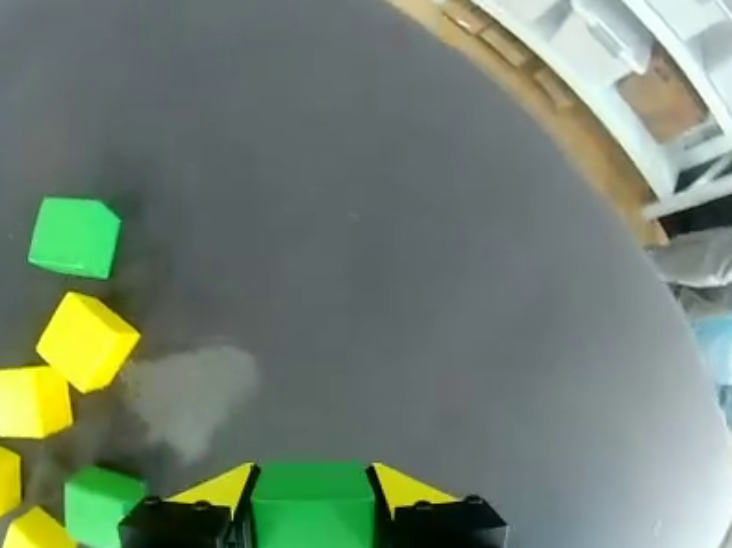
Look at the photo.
The estimated depth of point (145,280) from the camera is 0.156 m.
The segment joining point (482,178) and point (358,58) has a length of 0.094 m.
Weighing the green cube located at (310,535) against point (358,58) for camera distance, the nearer is the green cube located at (310,535).
